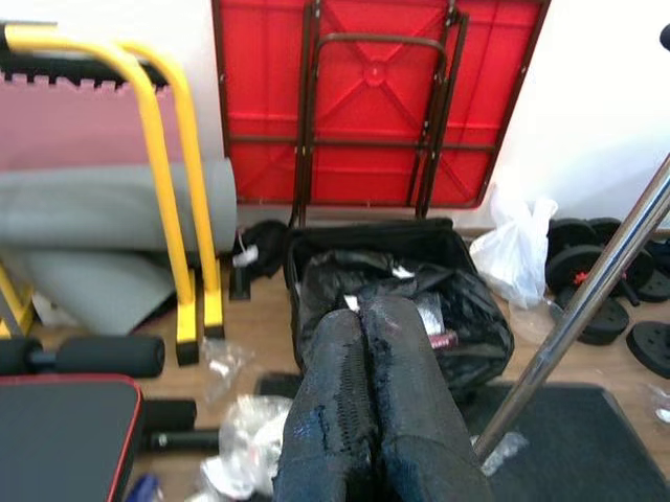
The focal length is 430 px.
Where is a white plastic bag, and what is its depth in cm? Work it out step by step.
Position in the image: (508, 255)
Endpoints: (501, 295), (522, 201)
Size in pixels = √((522 - 501)² + (295 - 201)²) = 96 px
Real size ≈ 31.0 cm
Depth = focal length · real size / size in pixels = 430 · 31.0 / 96 = 138.9 cm
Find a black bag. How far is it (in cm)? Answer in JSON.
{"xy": [331, 264], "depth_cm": 108.3}
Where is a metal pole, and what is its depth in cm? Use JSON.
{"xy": [650, 209], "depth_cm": 31.3}
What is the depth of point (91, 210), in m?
0.984
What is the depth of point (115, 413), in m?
0.469
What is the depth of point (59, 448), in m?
0.438
